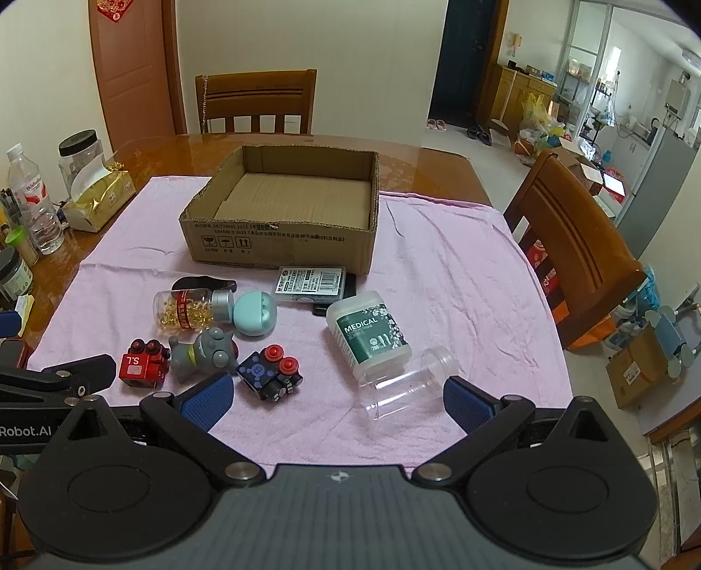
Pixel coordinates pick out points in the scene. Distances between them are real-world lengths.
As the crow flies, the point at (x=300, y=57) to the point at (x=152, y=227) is 1.94 metres.
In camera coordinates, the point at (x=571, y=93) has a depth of 2.63 metres.
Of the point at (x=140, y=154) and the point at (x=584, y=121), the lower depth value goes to the point at (x=140, y=154).
